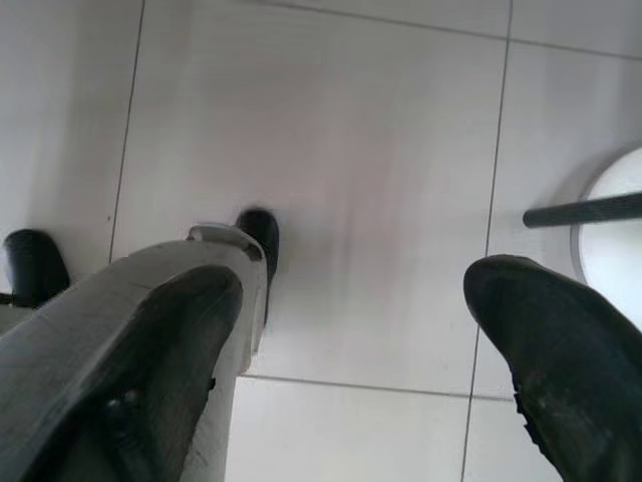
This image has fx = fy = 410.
What is the depth value of the point at (381, 20)?

about 0.575 m

Estimate how far the point at (515, 306) lies from the point at (557, 174) in the physical scene.

about 0.590 m

If I drew a straight line from the point at (433, 407) to the point at (598, 330), how long would it be?

about 0.585 m

quick check: the point at (47, 142) or the point at (515, 306) closer to cam?

the point at (515, 306)

I need to know which of the point at (598, 330) and the point at (520, 18) is farther from the camera.

the point at (520, 18)

In this photo, does the point at (433, 407) lie less than 0.36 m from the point the shot was taken from? (yes/no)

no

Please tell me the depth of the point at (557, 174) as seen from the camera.

about 0.582 m

